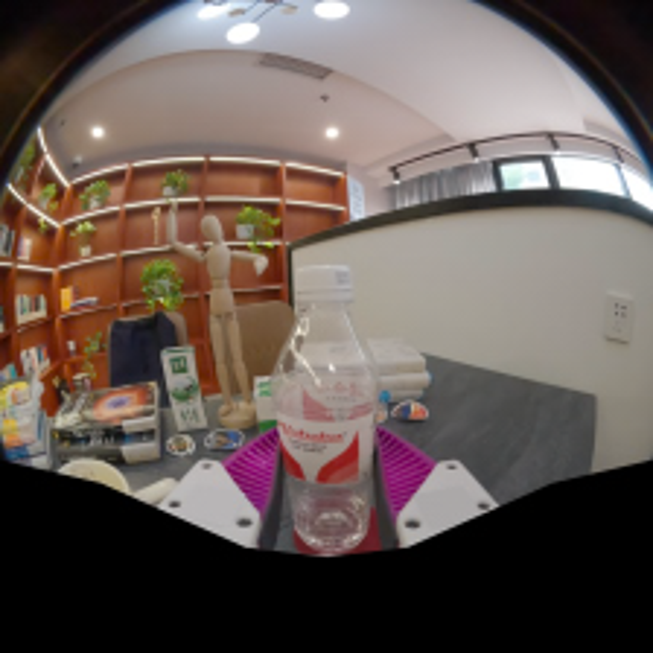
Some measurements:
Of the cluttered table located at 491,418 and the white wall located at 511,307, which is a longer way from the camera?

The white wall.

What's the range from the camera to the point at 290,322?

1.11 m.

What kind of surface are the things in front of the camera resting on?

They are on a dark grey tabletop.

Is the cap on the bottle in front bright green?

No, the bottle's cap is white.

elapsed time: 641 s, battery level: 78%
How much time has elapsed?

The elapsed time is 641 s.

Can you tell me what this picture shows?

A wide-angle view shows a clear plastic bottle with a red and white label between purple gripper fingers, with a wooden mannequin, various items on a dark grey table, and wooden shelves holding books and plants behind.

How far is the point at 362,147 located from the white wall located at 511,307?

2.56 m.

